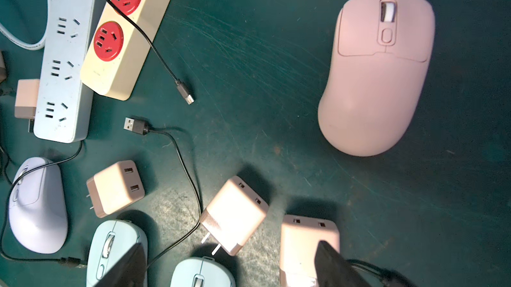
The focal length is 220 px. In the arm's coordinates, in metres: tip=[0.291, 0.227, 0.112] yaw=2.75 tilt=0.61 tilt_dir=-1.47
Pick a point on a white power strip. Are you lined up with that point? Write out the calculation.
White power strip: pixel (65, 98)
Going straight down, the gripper lands at: (263, 213)
Gap right in the image ≈ -0.209 m
Gap up in the image ≈ 0.097 m
Image right, in the arm's axes = (cos(yaw), sin(yaw)) = (cos(2.75), sin(2.75)) = (-0.924, 0.382)
Image up, in the arm's axes = (-sin(yaw), cos(yaw)) = (-0.382, -0.924)
Move = gap right × image right + gap up × image up = -0.209 × (-0.924, 0.382) + 0.097 × (-0.382, -0.924) = (0.156, -0.169) m
New position = tip + move = (0.291, 0.227) + (0.156, -0.169) = (0.447, 0.058) m
Length of the move = √(0.156² + (-0.169)²) = 0.230 m
Lined up (within 0.02 m)? 0.230 ≥ 0.02, so no
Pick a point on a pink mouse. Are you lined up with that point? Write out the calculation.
Pink mouse: pixel (384, 33)
Going straight down, the gripper lands at: (263, 213)
Gap right in the image ≈ 0.081 m
Gap up in the image ≈ 0.116 m
Image right, in the arm's axes = (cos(yaw), sin(yaw)) = (cos(2.75), sin(2.75)) = (-0.924, 0.382)
Image up, in the arm's axes = (-sin(yaw), cos(yaw)) = (-0.382, -0.924)
Move = gap right × image right + gap up × image up = 0.081 × (-0.924, 0.382) + 0.116 × (-0.382, -0.924) = (-0.119, -0.076) m
New position = tip + move = (0.291, 0.227) + (-0.119, -0.076) = (0.172, 0.151) m
Length of the move = √((-0.119)² + (-0.076)²) = 0.141 m
Lined up (within 0.02 m)? 0.141 ≥ 0.02, so no
